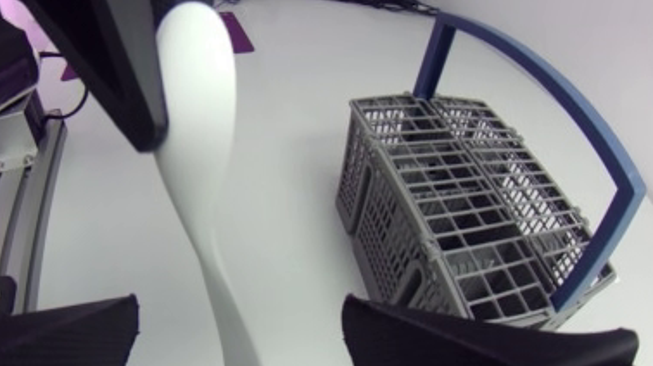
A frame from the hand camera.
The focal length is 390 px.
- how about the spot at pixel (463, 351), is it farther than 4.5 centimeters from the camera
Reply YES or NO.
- YES
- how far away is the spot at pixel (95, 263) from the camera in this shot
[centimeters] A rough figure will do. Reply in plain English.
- The spot at pixel (95, 263) appears at a camera distance of 31 centimeters.
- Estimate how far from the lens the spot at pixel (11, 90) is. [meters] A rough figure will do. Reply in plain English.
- The spot at pixel (11, 90) is at a depth of 0.32 meters.
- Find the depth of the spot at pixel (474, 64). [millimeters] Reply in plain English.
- The distance between the lens and the spot at pixel (474, 64) is 765 millimeters.
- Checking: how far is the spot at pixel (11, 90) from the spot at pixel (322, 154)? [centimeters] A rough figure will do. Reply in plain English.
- The vector from the spot at pixel (11, 90) to the spot at pixel (322, 154) has a length of 37 centimeters.
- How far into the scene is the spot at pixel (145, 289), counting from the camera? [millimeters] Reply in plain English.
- The spot at pixel (145, 289) lies at roughly 302 millimeters from the camera.
